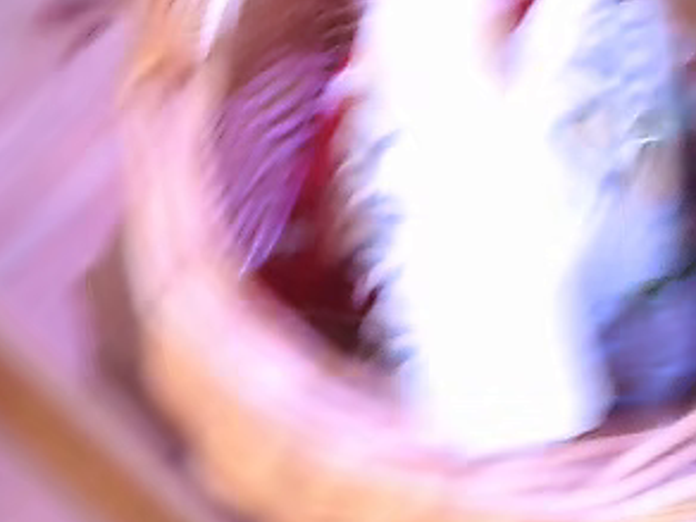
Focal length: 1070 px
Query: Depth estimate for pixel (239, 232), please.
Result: Its depth is about 0.346 metres.
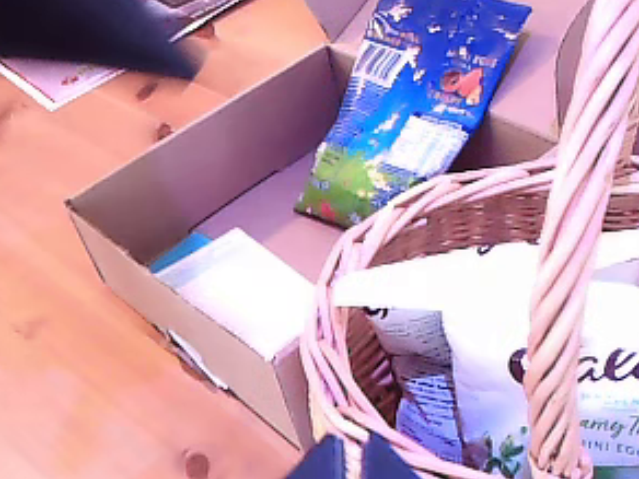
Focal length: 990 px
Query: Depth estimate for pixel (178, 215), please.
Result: Its depth is about 0.604 metres.
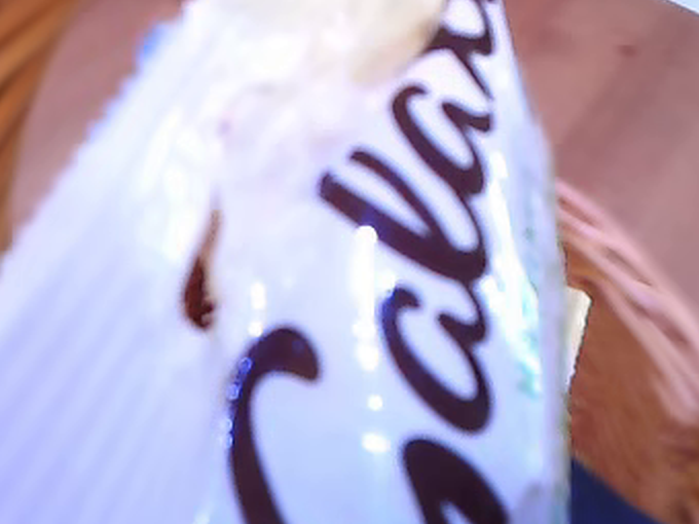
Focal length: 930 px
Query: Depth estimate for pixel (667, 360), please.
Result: Its depth is about 0.234 metres.
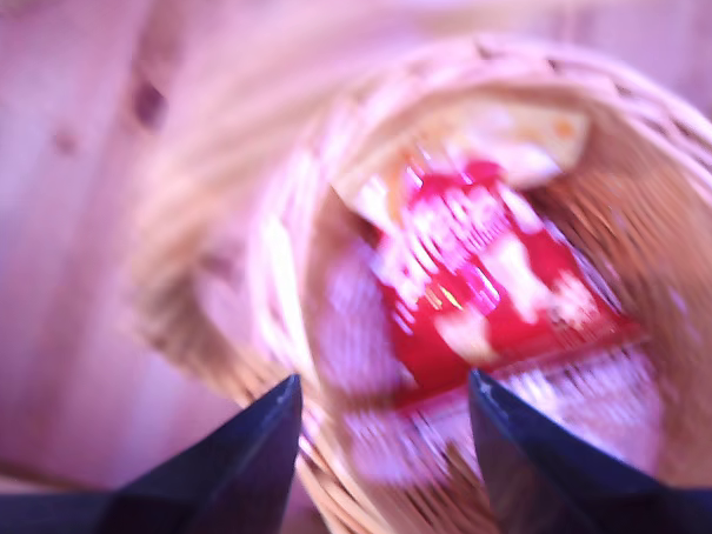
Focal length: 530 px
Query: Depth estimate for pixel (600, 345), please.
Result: Its depth is about 0.251 metres.
